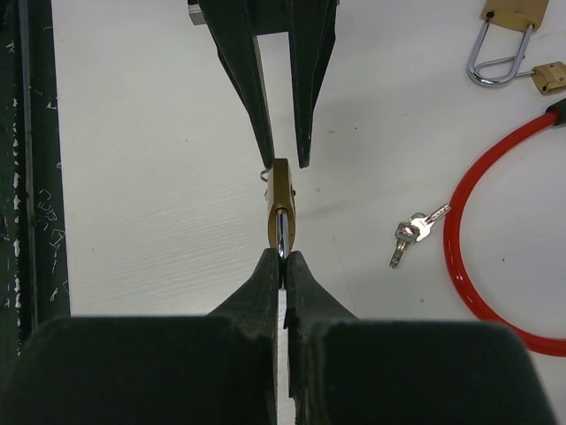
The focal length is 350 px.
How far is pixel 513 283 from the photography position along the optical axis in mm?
283

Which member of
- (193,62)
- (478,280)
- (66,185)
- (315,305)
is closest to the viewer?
(315,305)

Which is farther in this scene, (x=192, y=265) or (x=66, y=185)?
(x=66, y=185)

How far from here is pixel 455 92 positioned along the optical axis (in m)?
0.34

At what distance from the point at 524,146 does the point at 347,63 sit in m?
0.19

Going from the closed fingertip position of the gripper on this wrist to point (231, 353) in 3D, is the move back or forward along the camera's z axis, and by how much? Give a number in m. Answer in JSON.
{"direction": "back", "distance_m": 0.111}

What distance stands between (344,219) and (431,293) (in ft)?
0.31

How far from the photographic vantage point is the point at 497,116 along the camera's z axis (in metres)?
0.33

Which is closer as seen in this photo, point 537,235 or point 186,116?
point 537,235

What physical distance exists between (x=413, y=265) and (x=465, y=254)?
0.05 meters

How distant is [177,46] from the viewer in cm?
37.5

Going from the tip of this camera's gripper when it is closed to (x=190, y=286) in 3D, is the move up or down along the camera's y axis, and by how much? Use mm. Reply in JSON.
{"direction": "down", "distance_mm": 42}

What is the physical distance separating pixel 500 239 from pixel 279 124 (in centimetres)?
22.5

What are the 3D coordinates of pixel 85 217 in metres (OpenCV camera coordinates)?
(-0.189, 0.001, 0.324)

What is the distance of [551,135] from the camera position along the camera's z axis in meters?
0.32

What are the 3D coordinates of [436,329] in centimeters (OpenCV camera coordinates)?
(1.5, 1.1, 3.4)

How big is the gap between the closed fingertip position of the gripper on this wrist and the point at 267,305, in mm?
61

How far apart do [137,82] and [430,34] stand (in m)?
0.31

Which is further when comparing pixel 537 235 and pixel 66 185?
pixel 66 185

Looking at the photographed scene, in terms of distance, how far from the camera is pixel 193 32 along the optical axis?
379 mm

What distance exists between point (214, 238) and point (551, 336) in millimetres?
287

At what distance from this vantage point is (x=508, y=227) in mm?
297

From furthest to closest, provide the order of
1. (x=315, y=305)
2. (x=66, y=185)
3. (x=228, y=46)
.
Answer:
(x=66, y=185) > (x=228, y=46) > (x=315, y=305)

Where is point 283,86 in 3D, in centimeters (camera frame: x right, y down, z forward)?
(-0.3, -13.2, 35.2)

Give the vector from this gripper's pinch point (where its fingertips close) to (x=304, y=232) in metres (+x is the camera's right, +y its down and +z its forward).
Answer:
(0.017, -0.005, 0.157)

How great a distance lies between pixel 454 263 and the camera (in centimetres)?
28.4

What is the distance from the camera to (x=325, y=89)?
34.7 centimetres
